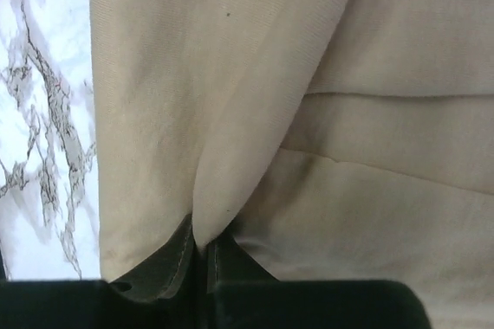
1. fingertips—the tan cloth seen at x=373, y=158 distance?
approximately 7 centimeters
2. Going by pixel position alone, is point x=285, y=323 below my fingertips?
yes
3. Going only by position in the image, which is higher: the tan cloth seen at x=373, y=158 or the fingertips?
the tan cloth seen at x=373, y=158
